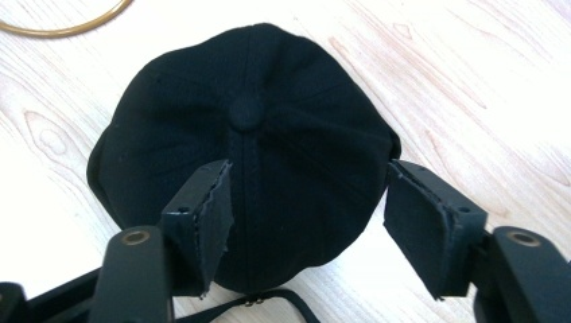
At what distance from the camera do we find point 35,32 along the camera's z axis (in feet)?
0.76

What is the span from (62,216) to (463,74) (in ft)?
1.15

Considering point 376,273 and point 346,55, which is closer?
point 376,273

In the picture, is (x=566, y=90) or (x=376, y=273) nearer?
(x=376, y=273)

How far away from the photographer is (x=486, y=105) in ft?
0.85

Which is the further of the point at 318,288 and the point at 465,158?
the point at 465,158

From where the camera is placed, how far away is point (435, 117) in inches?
10.00

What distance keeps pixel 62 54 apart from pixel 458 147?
338 millimetres

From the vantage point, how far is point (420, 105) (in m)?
0.26

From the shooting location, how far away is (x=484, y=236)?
0.223ft

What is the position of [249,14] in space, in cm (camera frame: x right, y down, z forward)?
(-3.1, -12.8, 25.3)

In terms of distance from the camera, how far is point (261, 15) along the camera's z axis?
25.4cm

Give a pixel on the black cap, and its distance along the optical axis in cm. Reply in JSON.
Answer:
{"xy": [247, 155], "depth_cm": 12.4}

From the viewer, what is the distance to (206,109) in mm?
133

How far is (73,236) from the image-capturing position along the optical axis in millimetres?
212

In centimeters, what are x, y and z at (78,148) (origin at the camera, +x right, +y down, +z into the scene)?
(-15.8, -1.0, 22.3)

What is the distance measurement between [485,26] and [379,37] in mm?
105

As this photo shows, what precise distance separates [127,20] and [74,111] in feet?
0.28
